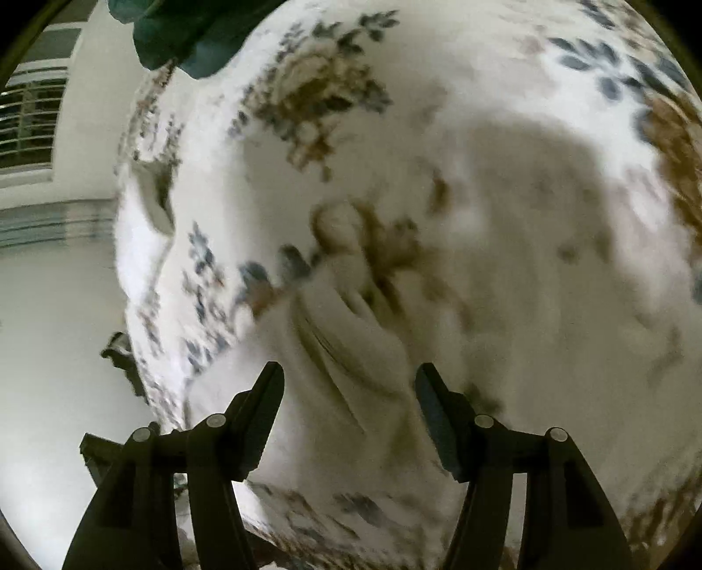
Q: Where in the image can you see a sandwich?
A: I can't spot any sandwich.
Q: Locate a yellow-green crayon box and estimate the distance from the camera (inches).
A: I'd need a view that shows the yellow-green crayon box, and this one doesn't.
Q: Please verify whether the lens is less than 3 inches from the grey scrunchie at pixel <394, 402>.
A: I can't find the grey scrunchie in this picture.
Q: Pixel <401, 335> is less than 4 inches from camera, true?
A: No
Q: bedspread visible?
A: Yes
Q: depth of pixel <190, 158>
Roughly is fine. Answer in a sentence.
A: By my estimate, pixel <190, 158> is 14 inches from the camera.
